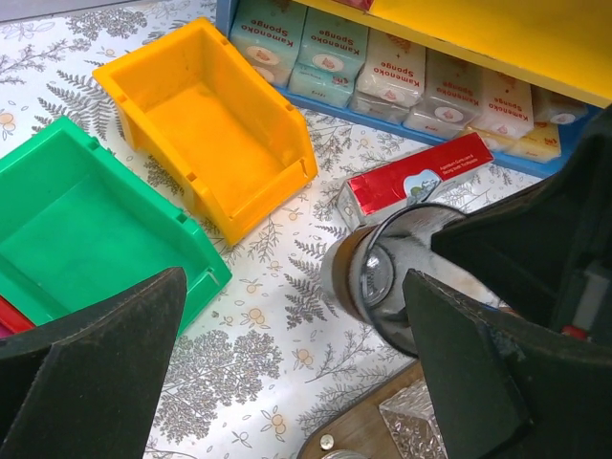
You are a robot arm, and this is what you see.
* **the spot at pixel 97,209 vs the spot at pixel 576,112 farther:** the spot at pixel 576,112
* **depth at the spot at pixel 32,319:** 9.5 inches
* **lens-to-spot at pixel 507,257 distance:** 6.9 inches
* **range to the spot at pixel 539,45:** 14.2 inches
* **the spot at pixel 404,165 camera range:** 15.6 inches
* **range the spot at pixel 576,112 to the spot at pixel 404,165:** 10.1 inches
